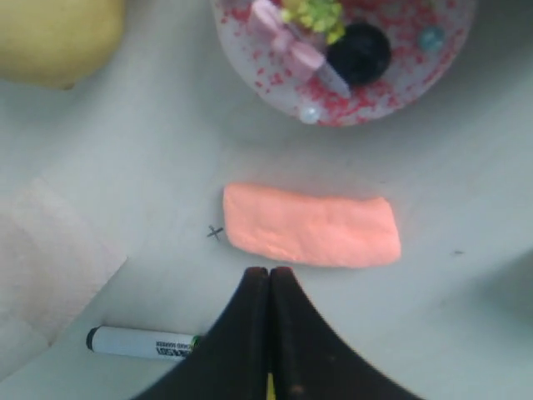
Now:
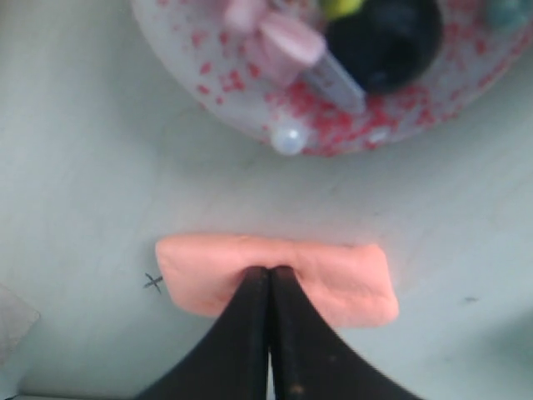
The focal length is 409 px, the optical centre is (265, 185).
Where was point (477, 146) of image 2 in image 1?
[456, 127]
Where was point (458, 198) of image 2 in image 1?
[444, 167]
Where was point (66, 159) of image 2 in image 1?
[160, 134]
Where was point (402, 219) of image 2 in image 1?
[403, 183]
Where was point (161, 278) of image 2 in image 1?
[220, 229]
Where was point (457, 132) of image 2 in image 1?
[441, 116]
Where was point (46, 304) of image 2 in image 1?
[133, 248]
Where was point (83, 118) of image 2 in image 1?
[175, 104]
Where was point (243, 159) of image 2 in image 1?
[285, 135]
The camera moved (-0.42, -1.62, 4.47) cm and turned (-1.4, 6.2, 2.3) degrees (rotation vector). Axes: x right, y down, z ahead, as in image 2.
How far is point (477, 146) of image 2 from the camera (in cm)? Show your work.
Match in image 1: (456, 127)
Lens distortion: small
Corrected for the turn = (456, 127) rotated by (1.4, -6.2, -2.3) degrees = (403, 113)
Shift in x = 403 − 477 = -74 px
Pixels from centre = 403 − 265 = 138 px
Depth = (focal length × move right − pixels from centre × move ahead) / shift = (409 × (-0.42) − 138 × 4.47) / (-74) = (-171.78 − 616.86) / (-74) = -788.64 / (-74) = 10.7 cm
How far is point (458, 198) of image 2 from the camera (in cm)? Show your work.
Match in image 1: (444, 167)
Lens distortion: small
Corrected for the turn = (444, 167) rotated by (1.4, -6.2, -2.3) degrees = (393, 152)
Shift in x = 393 − 458 = -65 px
Pixels from centre = 393 − 265 = 128 px
Depth = (focal length × move right − pixels from centre × move ahead) / shift = (409 × (-0.42) − 128 × 4.47) / (-65) = (-171.78 − 572.16) / (-65) = -743.94 / (-65) = 11.4 cm
